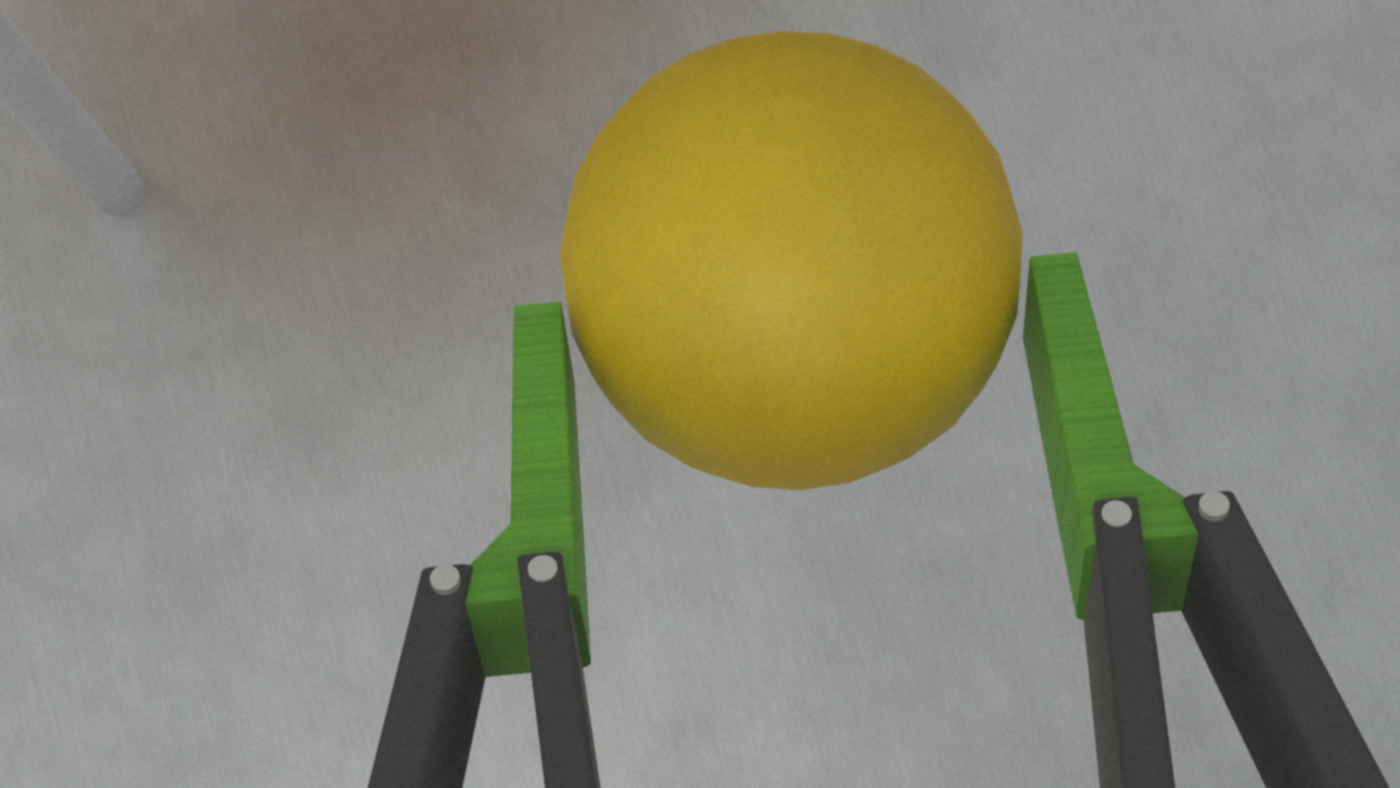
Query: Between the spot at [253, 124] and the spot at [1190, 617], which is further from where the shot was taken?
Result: spot at [253, 124]
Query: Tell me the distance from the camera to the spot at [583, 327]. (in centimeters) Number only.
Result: 41.2
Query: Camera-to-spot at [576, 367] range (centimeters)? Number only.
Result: 132.9
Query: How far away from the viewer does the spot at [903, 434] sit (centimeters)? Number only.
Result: 40.7
